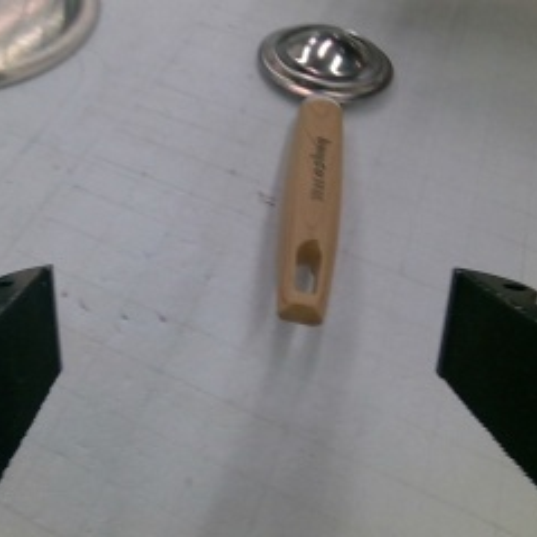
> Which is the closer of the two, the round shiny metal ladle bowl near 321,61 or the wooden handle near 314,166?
The wooden handle
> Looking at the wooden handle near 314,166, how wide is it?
21mm
